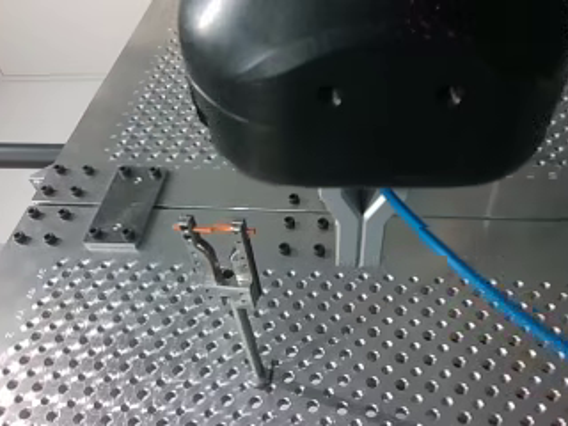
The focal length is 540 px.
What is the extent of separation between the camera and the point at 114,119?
24.15 inches

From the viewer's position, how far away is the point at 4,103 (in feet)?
6.203

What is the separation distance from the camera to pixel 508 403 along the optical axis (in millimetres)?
350

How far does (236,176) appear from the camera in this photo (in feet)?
1.740

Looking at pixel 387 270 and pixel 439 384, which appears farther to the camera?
pixel 387 270

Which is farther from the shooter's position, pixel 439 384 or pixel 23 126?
pixel 23 126

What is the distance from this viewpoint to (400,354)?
0.384 metres

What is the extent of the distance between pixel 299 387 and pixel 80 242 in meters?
0.244

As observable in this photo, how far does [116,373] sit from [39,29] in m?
1.718

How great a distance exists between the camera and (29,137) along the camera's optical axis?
173.6cm

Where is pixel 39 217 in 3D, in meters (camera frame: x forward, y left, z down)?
(0.522, 0.227, 0.005)

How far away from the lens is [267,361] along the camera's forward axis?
1.284ft

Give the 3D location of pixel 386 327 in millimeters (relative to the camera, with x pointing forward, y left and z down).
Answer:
(398, -76, 86)

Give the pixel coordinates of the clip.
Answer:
(222,254)

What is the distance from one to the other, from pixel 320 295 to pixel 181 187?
18.7 centimetres

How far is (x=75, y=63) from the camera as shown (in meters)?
1.893

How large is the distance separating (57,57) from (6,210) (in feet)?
2.008

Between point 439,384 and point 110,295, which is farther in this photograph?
point 110,295
